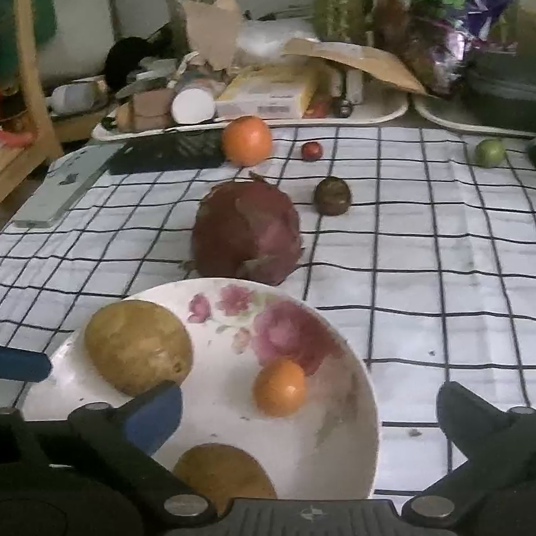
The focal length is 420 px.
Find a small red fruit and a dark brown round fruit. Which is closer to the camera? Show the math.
Small red fruit: pixel (311, 150), depth ≈ 40.1 cm
Dark brown round fruit: pixel (333, 198), depth ≈ 33.4 cm
Depths: 33.4 < 40.1
Closer: dark brown round fruit
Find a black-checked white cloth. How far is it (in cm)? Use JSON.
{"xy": [454, 269], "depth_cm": 28.7}
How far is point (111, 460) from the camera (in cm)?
6.7
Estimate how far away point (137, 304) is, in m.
0.22
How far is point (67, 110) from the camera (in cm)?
82.1
